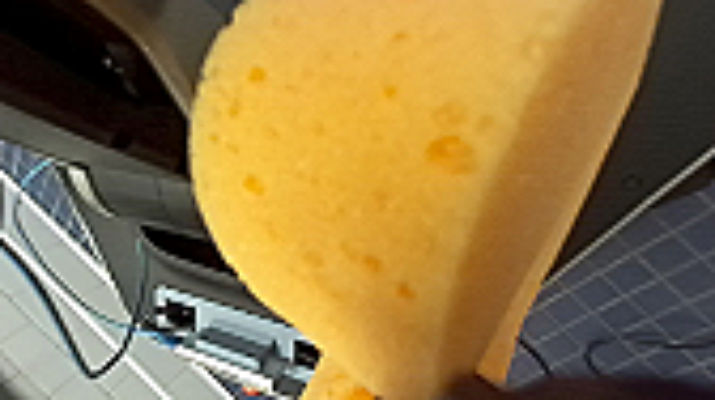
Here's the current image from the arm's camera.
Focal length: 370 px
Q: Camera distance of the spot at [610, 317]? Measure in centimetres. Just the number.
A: 60.1
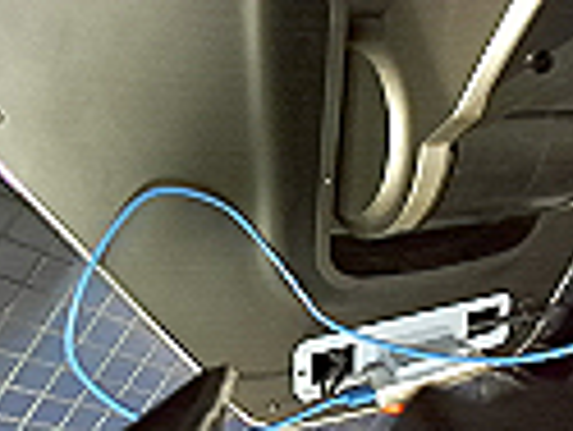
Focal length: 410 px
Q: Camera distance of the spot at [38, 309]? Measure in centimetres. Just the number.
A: 56.3
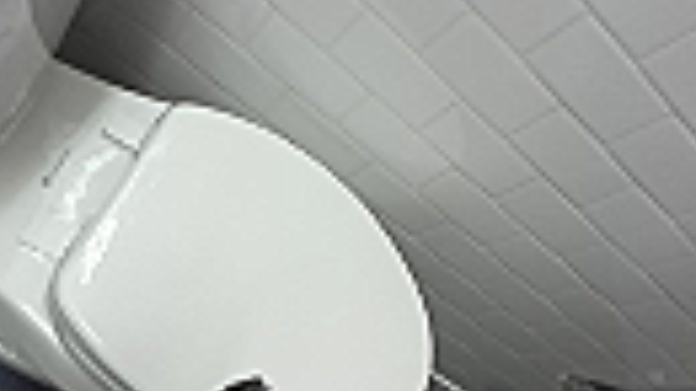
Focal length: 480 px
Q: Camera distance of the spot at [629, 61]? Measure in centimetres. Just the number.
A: 55.8
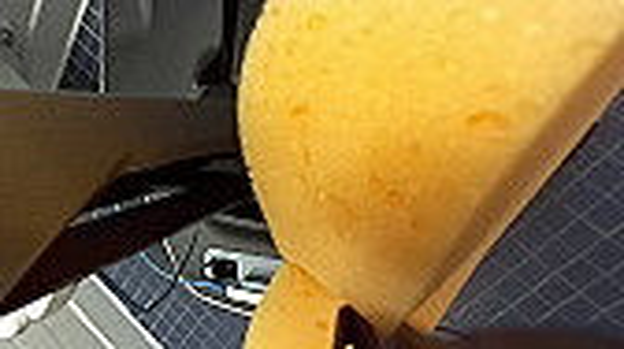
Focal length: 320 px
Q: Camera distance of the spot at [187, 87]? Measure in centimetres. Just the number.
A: 45.7
